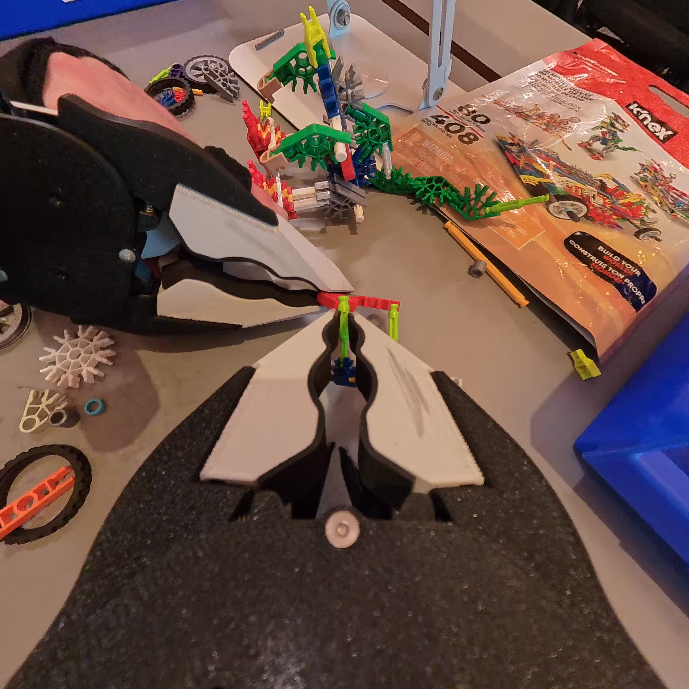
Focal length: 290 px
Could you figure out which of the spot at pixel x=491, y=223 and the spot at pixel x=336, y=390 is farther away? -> spot at pixel x=491, y=223
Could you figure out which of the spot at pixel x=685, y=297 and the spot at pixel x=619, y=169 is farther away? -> spot at pixel x=619, y=169
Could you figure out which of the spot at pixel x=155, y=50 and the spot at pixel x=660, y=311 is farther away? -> spot at pixel x=155, y=50
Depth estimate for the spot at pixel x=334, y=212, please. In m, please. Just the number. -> 0.230
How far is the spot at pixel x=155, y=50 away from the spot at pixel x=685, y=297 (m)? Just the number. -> 0.521
